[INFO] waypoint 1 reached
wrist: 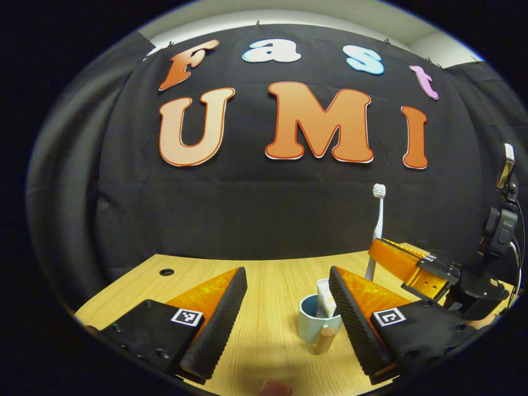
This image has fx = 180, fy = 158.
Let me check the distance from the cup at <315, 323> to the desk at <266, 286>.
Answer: Roughly 265 mm
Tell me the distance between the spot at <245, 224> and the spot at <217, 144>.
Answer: Roughly 328 mm
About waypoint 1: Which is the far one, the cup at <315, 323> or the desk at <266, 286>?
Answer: The desk
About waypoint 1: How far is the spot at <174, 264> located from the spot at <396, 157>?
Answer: Roughly 983 mm
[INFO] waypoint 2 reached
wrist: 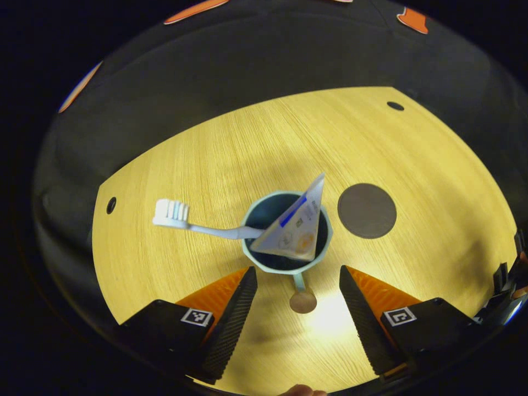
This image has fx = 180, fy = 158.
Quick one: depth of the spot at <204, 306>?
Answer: Roughly 87 mm
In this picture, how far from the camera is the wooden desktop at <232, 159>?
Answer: Roughly 375 mm
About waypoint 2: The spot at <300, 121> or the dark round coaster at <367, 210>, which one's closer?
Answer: The dark round coaster at <367, 210>
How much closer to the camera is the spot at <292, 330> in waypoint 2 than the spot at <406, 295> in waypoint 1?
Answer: 73 mm
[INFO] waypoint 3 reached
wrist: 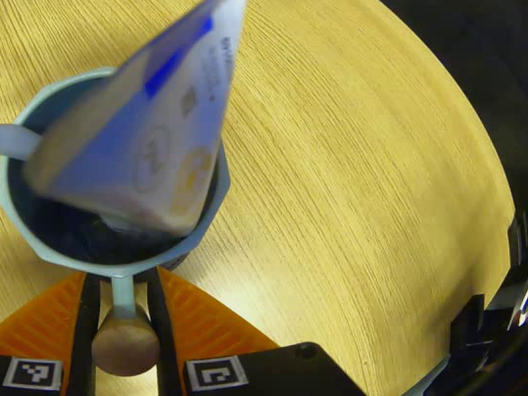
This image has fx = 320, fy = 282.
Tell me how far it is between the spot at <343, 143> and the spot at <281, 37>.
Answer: Roughly 136 mm
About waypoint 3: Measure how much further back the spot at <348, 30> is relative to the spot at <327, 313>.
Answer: Roughly 88 mm
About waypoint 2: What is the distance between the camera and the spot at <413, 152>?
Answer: Roughly 284 mm
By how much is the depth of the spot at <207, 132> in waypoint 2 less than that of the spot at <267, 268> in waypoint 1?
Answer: 111 mm
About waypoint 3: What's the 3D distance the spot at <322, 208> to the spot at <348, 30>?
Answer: Roughly 248 mm
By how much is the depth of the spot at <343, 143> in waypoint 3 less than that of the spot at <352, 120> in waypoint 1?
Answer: 248 mm
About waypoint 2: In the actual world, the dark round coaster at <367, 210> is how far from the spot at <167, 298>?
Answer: Roughly 428 mm
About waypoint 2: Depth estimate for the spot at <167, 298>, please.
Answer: Roughly 260 mm
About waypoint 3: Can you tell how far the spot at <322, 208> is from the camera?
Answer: Roughly 256 mm
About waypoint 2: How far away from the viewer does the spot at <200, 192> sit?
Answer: Roughly 356 mm
